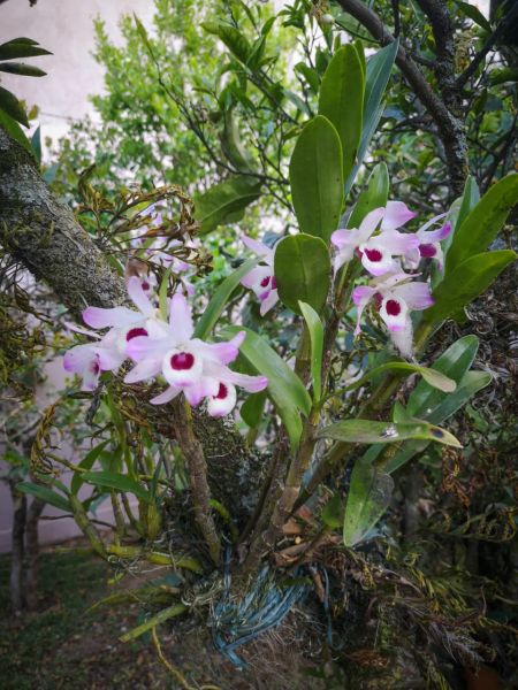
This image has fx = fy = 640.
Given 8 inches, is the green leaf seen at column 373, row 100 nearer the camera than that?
no
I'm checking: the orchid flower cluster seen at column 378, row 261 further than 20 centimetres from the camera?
yes
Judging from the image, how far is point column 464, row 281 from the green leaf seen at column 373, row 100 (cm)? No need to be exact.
Around 16 centimetres.
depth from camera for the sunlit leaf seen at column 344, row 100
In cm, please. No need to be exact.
Maybe 41 centimetres.
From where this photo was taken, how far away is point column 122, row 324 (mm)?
I'd say 357 millimetres.
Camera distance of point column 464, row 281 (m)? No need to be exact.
Close to 0.38 metres.
